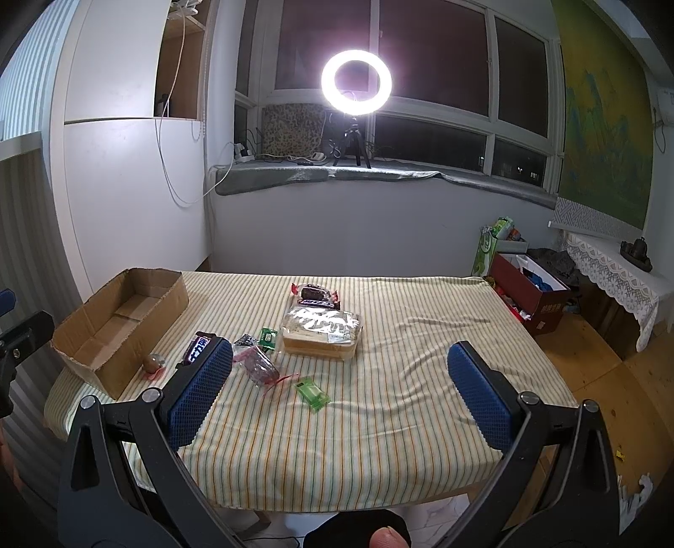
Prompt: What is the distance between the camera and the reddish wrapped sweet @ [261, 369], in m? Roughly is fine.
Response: ~0.28 metres.

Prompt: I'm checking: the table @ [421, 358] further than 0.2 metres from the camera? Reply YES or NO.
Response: YES.

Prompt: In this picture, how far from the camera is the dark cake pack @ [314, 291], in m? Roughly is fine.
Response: ~0.44 metres.

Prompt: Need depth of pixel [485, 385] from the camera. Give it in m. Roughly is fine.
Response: ~0.07 metres.

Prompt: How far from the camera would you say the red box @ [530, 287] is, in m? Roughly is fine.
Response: ~0.66 metres.

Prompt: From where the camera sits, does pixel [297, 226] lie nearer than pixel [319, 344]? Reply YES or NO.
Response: NO.

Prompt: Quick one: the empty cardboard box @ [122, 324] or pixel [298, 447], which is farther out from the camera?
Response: The empty cardboard box @ [122, 324].

